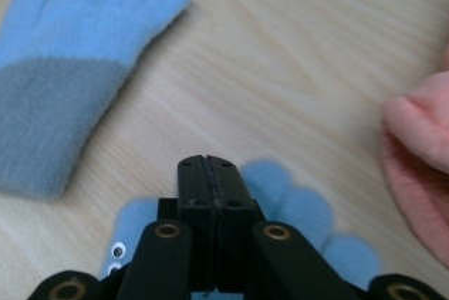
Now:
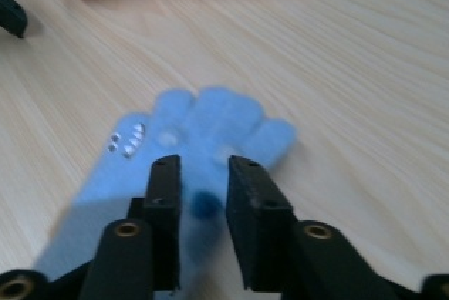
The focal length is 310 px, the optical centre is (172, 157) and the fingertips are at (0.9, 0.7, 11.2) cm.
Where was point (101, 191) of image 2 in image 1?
[2, 62]
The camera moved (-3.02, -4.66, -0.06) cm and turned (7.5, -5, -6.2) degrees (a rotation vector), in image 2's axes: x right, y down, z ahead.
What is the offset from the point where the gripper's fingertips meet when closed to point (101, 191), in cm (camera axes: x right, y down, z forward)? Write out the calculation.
Match in image 1: (2, 62)
Lens distortion: small
With the camera's turn undone = (2, 62) rotated by (-7.5, 5, 6.2) degrees = (49, 93)
Disparity in y = 93 − 191 = -98 px
Pixels from centre = 93 − 157 = -64 px
Depth = (focal length × move down − pixels from centre × move ahead) ÷ disparity = (310 × (-4.66) − (-64) × (-0.06)) ÷ (-98) = (-1444.6 − 3.84) ÷ (-98) = -1448.44 ÷ (-98) = 14.8 cm
Right of the camera = (x − centre x) × depth ÷ focal length = (101 − 172) × 14.8 ÷ 310 = -3.4 cm
Down from the camera = (y − centre y) × depth ÷ focal length = (191 − 157) × 14.8 ÷ 310 = 1.6 cm
Offset = (right, down, depth) − fingertips = (-3.4, 1.6, 14.8) − (0.9, 0.7, 11.2) = (-4.3, 0.9, 3.6) cm
Would the fingertips close on that exact spot? no
